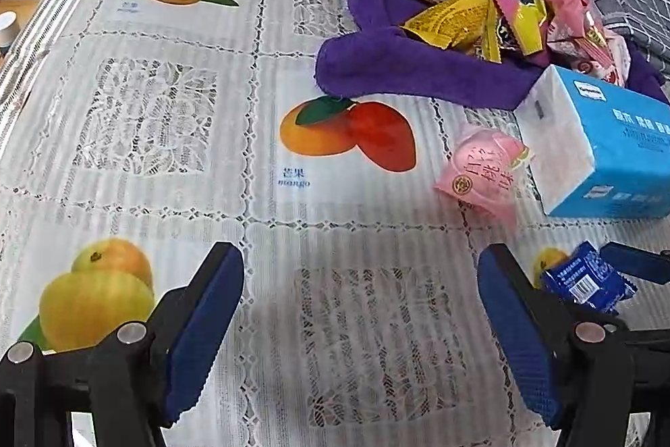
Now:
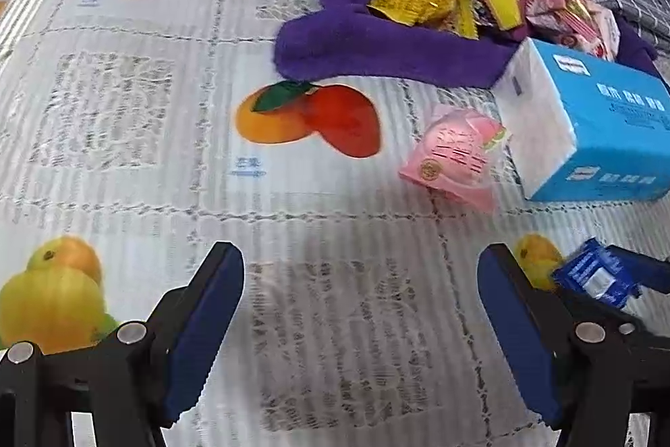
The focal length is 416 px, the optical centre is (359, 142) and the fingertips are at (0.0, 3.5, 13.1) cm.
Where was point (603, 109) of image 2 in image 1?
[618, 133]
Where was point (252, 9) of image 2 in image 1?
[291, 25]
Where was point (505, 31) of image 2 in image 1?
[527, 56]
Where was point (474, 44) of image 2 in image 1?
[499, 67]
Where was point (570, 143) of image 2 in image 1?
[589, 164]
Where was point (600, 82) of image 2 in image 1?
[615, 107]
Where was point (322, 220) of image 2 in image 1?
[364, 229]
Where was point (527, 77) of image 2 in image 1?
[549, 102]
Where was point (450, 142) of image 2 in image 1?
[480, 160]
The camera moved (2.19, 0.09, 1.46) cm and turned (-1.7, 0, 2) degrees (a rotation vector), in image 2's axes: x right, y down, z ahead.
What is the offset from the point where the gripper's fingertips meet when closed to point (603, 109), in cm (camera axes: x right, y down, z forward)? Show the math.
In image 1: (618, 133)
Lens distortion: too large to triangulate
Depth ≈ 21.9 cm
Right of the camera ≈ 14.7 cm
Down from the camera ≈ -2.0 cm
From the fingertips = (right, down, depth) - fingertips = (14.7, -2.0, 21.9) - (0.0, 3.5, 13.1) = (14.7, -5.5, 8.8) cm
Would closing now pinch that exact spot? no
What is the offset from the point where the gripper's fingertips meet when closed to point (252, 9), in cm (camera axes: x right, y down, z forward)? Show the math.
In image 1: (291, 25)
Lens distortion: too large to triangulate
Depth ≈ 27.2 cm
Right of the camera ≈ -7.5 cm
Down from the camera ≈ -9.2 cm
From the fingertips = (right, down, depth) - fingertips = (-7.5, -9.2, 27.2) - (0.0, 3.5, 13.1) = (-7.5, -12.7, 14.1) cm
Would closing now pinch that exact spot? no
